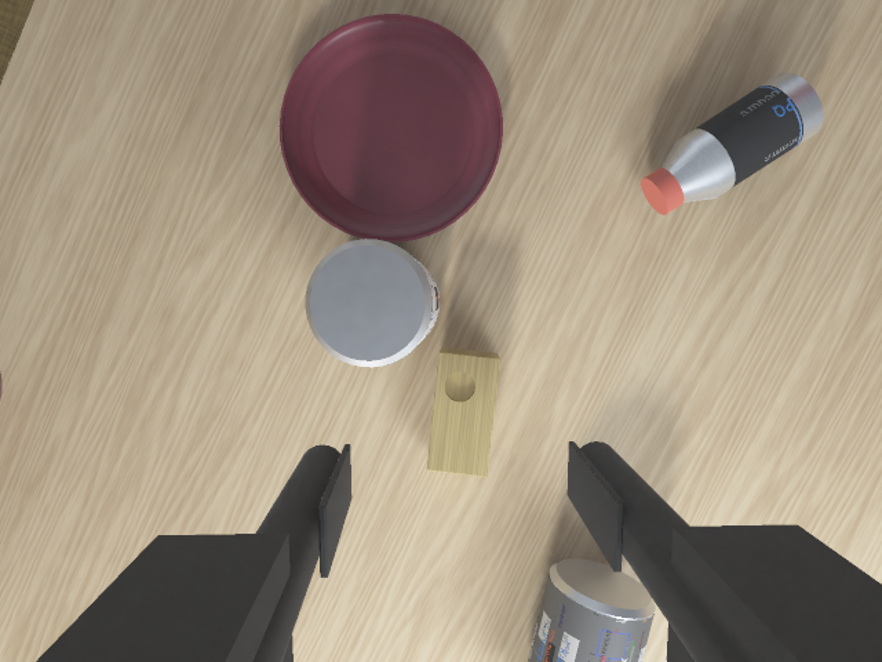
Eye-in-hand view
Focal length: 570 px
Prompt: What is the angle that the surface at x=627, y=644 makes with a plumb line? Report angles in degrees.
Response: About 68°.

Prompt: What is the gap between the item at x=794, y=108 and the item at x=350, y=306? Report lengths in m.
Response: About 0.162 metres.

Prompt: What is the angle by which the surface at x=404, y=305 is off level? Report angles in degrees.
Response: About 0°.

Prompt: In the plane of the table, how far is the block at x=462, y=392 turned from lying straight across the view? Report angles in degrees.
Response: About 84°.

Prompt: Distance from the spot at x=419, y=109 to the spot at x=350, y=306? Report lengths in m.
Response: About 0.182 metres.

